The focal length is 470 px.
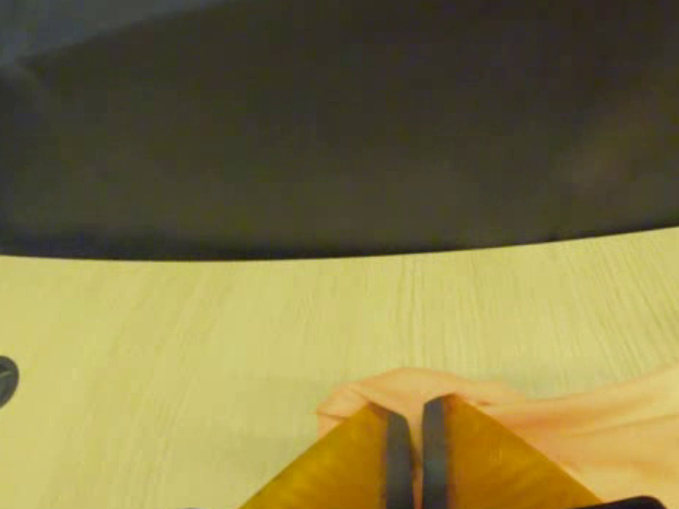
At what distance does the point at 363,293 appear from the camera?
34.8 cm

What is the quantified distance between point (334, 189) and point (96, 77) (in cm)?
18.4

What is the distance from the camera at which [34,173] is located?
1.045 feet

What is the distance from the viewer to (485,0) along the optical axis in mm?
202

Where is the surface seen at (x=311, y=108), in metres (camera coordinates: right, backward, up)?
(-0.019, -0.262, 0.098)

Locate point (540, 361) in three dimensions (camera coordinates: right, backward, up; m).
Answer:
(0.125, -0.274, -0.083)

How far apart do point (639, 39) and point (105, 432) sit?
44.9 cm

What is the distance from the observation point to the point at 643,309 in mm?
280

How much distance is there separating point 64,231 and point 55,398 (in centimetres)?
16.4

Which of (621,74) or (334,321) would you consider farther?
(334,321)

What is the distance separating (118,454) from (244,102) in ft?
0.905

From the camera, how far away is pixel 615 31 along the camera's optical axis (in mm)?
199

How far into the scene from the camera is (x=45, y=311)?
0.376 metres

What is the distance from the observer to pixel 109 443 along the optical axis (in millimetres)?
269

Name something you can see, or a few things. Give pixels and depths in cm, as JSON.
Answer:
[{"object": "pale wood-grain table", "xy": [177, 345], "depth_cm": 33.6}]

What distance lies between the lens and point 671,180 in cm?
27.3

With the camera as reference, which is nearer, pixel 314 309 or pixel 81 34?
pixel 81 34
